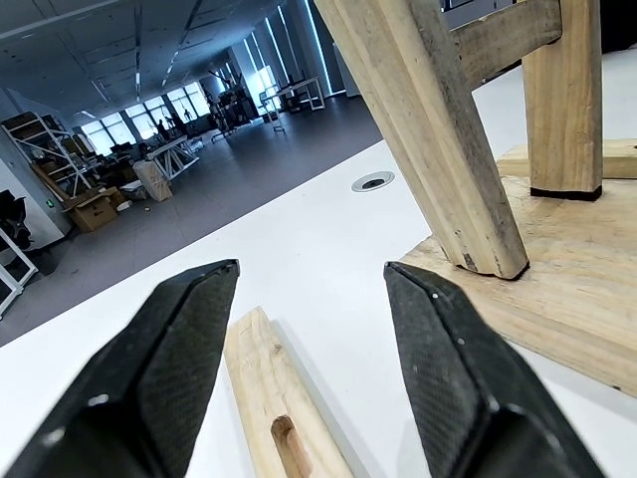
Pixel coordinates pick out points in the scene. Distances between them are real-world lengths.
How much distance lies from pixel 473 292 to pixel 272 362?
4.56 inches

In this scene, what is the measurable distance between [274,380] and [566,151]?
220 millimetres

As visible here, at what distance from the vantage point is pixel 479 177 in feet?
0.41

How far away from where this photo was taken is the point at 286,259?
308 millimetres

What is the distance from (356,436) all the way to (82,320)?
35.0cm

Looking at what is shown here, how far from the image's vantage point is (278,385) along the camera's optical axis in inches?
6.12

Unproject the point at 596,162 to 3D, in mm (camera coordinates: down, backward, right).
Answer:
(-55, -180, 167)

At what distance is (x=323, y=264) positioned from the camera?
0.28 m

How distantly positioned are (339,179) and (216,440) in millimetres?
369

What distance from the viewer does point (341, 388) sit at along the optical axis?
0.17 metres

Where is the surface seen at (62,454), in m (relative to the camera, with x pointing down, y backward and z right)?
(0.028, -0.042, -0.036)

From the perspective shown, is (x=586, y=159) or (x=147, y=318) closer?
(x=147, y=318)

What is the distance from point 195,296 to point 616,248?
0.20 m

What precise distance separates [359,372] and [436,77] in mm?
147

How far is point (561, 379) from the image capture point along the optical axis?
0.437 ft

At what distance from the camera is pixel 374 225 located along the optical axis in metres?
0.30

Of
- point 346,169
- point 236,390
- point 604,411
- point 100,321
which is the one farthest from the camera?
point 346,169

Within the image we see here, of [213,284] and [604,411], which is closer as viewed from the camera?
[213,284]

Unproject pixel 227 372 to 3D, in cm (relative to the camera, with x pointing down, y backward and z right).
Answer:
(8.1, -20.6, -6.2)

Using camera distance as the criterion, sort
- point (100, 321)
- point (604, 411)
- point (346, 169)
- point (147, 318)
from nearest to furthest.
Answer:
point (147, 318), point (604, 411), point (100, 321), point (346, 169)

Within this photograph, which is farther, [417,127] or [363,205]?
[363,205]

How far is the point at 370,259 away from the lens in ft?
0.84

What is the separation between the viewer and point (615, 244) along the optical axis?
0.15 meters
